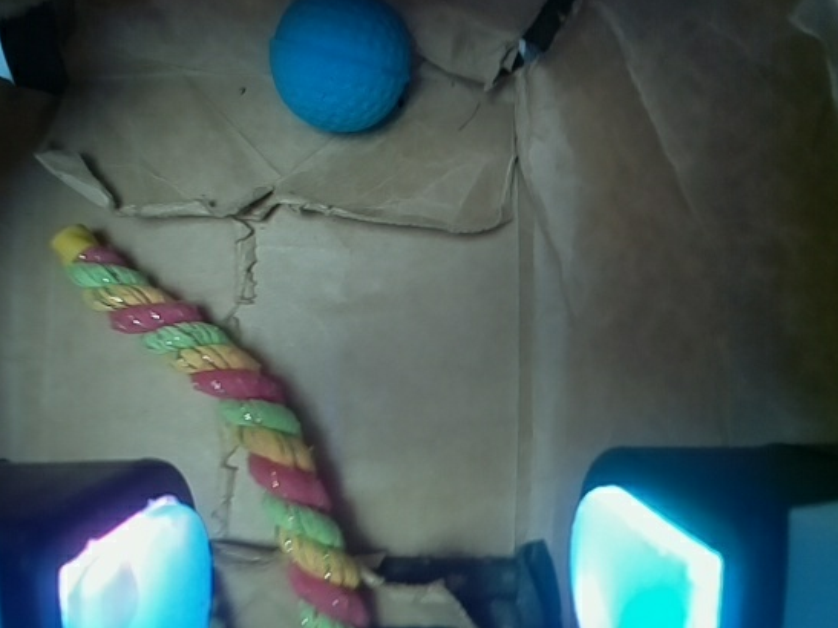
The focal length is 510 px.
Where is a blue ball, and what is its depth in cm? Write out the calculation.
Location: (340, 60)
Edges: (277, 27), (405, 91)
Apparent size = √((405 − 277)² + (91 − 27)²) = 143 px
Actual size ≈ 4.0 cm
Distance = focal length × actual size / apparent size = 510 × 4.0 / 143 = 14.3 cm
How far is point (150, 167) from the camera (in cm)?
15.8
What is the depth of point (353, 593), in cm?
13.3
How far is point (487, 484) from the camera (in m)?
0.154
